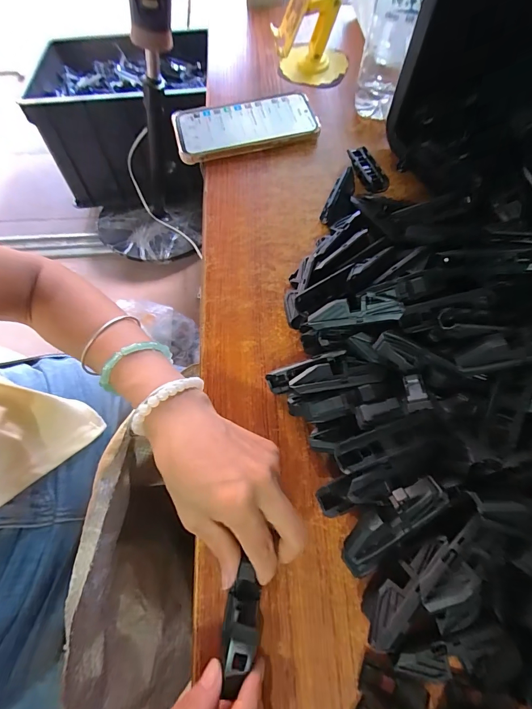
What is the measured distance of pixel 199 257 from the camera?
991 mm

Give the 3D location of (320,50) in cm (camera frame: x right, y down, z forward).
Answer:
(7.2, -40.5, 43.8)

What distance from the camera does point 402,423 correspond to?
0.25 metres

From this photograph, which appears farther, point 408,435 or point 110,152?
point 110,152

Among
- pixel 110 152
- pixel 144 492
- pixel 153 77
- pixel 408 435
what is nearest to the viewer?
pixel 408 435

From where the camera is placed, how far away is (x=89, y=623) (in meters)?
0.33

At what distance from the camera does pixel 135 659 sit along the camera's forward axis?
13.97 inches

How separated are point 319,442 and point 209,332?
0.449 feet

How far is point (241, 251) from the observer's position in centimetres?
35.3

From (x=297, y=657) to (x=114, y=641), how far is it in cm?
21.5

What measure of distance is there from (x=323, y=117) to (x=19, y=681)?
64.2 cm

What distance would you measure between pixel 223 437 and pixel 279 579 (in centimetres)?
11.0

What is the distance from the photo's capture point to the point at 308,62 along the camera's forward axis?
45.0 centimetres

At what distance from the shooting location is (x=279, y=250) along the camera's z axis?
35.4 centimetres

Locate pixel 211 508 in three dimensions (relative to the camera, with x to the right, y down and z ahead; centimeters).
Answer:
(-3.2, 8.9, 21.7)

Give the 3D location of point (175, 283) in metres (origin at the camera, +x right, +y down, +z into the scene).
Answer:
(-0.264, -0.213, 1.021)

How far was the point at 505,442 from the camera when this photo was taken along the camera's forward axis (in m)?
0.24

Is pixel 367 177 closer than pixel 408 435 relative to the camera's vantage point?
No

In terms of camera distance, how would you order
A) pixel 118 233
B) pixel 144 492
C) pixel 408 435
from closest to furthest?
pixel 408 435
pixel 144 492
pixel 118 233

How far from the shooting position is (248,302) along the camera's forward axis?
331 mm

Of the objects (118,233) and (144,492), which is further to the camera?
(118,233)

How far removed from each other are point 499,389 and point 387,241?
16.4 cm

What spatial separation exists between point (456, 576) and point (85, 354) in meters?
0.29
